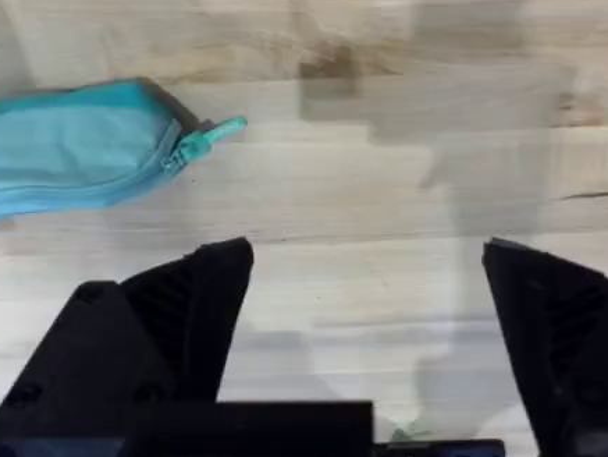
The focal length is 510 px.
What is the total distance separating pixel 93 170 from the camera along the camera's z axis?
34.7 centimetres

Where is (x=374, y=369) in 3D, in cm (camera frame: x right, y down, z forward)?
(6.9, 13.7, 49.3)

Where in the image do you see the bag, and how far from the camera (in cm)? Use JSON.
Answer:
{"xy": [39, 149], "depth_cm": 35.1}

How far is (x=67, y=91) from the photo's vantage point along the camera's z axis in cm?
39.5

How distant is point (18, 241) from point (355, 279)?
11.29 inches

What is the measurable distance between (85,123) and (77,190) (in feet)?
0.16

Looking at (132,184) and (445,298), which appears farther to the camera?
(445,298)

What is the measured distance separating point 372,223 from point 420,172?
0.06 m

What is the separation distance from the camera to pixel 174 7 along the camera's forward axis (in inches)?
14.08

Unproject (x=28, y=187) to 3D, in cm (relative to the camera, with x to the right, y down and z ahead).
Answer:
(-17.0, -2.6, 33.9)

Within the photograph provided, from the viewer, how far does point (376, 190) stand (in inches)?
15.92

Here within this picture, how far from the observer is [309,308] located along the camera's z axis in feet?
1.53

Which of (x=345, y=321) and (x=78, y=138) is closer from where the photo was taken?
(x=78, y=138)

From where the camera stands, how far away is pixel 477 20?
33.7cm

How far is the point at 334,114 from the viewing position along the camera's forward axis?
380 mm

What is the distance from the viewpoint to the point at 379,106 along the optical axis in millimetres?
373

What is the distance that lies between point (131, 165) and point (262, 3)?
0.459 feet

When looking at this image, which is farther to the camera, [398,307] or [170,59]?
[398,307]
